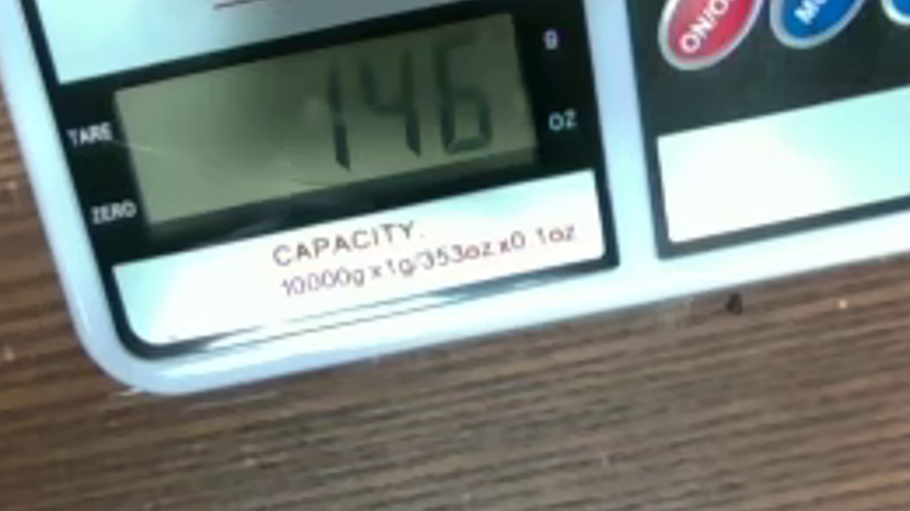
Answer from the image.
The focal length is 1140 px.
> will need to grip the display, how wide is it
Roughly 18 mm
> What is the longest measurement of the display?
Roughly 51 mm
